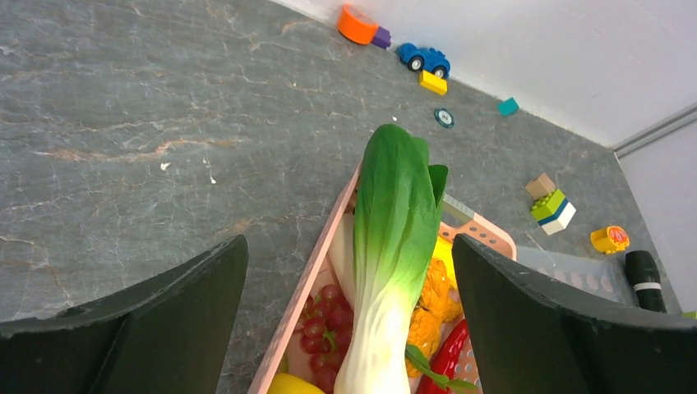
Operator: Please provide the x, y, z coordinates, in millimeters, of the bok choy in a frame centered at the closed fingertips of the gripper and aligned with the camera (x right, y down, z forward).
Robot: [33, 13, 132]
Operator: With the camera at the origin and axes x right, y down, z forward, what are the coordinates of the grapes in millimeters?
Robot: [-28, 106, 325]
